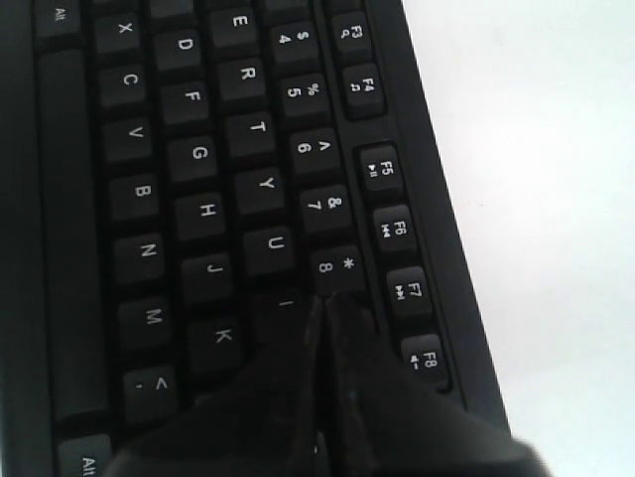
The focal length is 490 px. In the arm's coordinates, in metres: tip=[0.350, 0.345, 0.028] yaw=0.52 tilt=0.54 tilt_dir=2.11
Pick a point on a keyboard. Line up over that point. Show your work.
Keyboard: pixel (239, 166)
Going straight down, the gripper lands at: (321, 350)
Offset right in the picture ≈ -0.026 m
Offset up in the picture ≈ 0.055 m
Picture right, in the arm's axes = (cos(yaw), sin(yaw)) = (cos(0.52), sin(0.52)) = (0.868, 0.497)
Picture up, in the arm's axes = (-sin(yaw), cos(yaw)) = (-0.497, 0.868)
Move = offset right × picture right + offset up × picture up = -0.026 × (0.868, 0.497) + 0.055 × (-0.497, 0.868) = (-0.050, 0.035) m
New position = tip + move = (0.350, 0.345) + (-0.050, 0.035) = (0.300, 0.380) m
Length of the move = √((-0.050)² + 0.035²) = 0.061 m
Lined up already (within 0.02 m)? 0.061 ≥ 0.02, so no
